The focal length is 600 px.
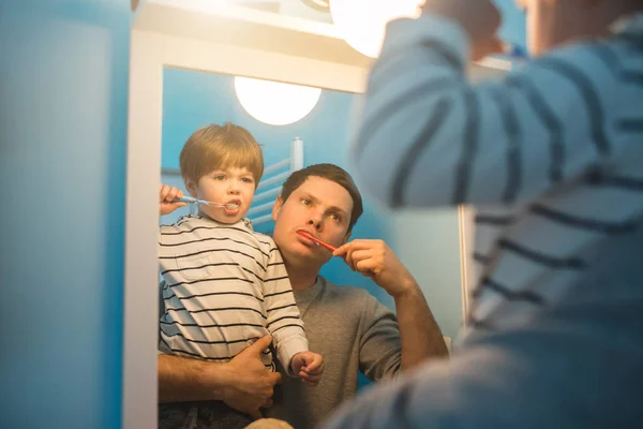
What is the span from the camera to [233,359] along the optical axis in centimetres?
83

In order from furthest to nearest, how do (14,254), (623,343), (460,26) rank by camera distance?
1. (14,254)
2. (460,26)
3. (623,343)

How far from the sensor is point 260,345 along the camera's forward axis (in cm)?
85

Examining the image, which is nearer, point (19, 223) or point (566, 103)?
point (566, 103)

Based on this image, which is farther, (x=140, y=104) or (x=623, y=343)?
(x=140, y=104)

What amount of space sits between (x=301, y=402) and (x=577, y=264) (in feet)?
1.98

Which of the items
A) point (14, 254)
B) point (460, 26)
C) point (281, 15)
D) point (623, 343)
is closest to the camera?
point (623, 343)

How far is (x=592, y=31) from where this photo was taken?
435mm

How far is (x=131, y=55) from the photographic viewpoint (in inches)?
33.6

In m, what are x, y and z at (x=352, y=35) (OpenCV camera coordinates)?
(0.05, -0.27, 0.91)

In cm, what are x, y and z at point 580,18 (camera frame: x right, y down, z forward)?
(19, -14, 44)

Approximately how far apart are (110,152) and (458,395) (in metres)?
0.66

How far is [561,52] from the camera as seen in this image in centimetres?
36

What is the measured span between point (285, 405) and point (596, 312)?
608 millimetres

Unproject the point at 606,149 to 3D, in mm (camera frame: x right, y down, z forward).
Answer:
(160, -37, 338)

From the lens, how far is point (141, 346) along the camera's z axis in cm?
79

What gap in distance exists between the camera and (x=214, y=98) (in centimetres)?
88

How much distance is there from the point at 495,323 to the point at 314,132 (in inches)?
24.5

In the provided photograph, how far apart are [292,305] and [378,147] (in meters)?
0.56

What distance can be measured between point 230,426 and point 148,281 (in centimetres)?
23

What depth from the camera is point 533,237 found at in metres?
0.37

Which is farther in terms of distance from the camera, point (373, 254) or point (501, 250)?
point (373, 254)

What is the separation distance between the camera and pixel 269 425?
820mm
